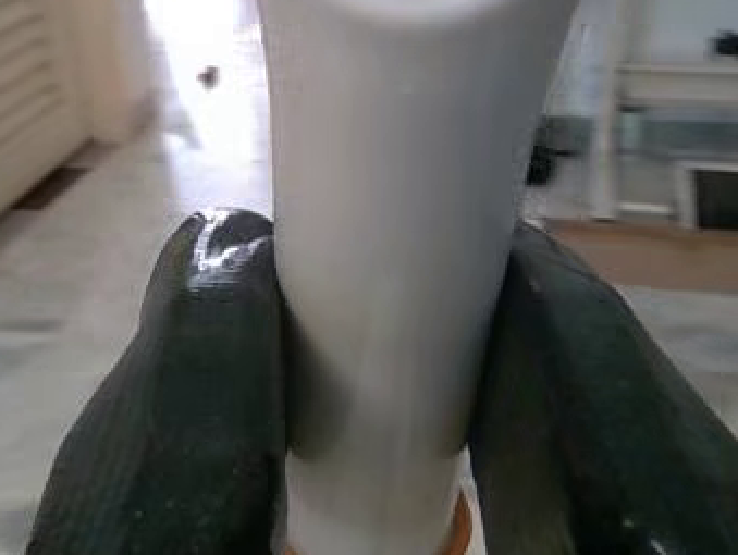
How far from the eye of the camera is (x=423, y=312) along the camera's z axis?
0.248 feet

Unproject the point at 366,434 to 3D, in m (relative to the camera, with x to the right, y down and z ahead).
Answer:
(0.000, 0.015, 0.087)

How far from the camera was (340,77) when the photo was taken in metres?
0.063

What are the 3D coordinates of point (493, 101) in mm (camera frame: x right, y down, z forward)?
(9, -13, 64)

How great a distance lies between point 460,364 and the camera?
8.3 centimetres

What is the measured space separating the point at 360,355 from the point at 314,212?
0.015 m

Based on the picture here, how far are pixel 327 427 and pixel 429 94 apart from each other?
0.124 feet

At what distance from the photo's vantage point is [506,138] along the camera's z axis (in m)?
0.067

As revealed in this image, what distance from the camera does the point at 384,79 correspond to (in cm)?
6.2

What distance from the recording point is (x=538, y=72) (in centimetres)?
6.5

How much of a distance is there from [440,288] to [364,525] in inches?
1.40

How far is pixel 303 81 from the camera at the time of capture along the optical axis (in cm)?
6.5

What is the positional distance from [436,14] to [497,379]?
38 millimetres

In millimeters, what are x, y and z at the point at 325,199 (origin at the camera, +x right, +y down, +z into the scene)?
(-3, -6, 70)

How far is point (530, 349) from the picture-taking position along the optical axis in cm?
7.7

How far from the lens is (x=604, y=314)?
7.7 centimetres
